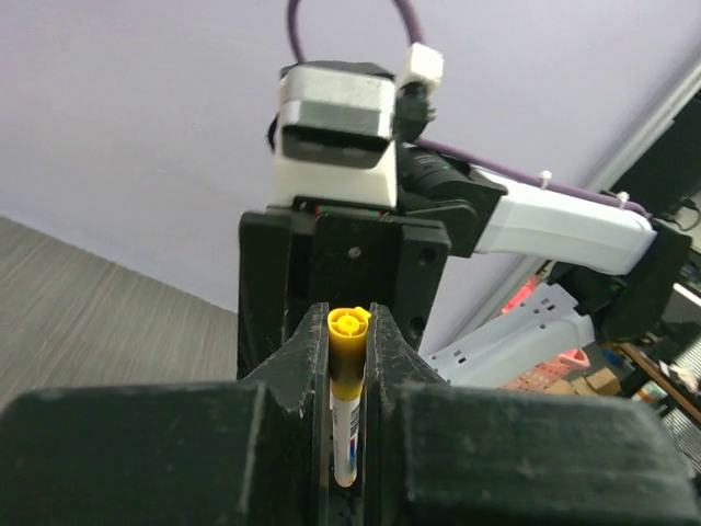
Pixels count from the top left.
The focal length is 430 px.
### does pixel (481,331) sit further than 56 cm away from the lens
Nope

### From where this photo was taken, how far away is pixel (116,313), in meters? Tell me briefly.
The camera is separated from pixel (116,313) by 0.522 m.

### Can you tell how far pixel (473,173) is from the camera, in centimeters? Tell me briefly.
The camera is separated from pixel (473,173) by 31.0 cm.

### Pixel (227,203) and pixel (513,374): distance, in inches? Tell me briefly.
The 3D distance between pixel (227,203) and pixel (513,374) comes to 17.9 in.

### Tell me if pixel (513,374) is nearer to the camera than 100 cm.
Yep

